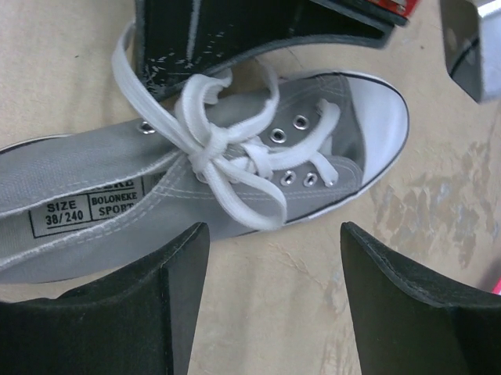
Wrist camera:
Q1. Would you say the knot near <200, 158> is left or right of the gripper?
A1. Confirmed: left.

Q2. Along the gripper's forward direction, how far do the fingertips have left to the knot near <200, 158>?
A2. Something like 10 millimetres.

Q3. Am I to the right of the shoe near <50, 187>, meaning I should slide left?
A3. Yes.

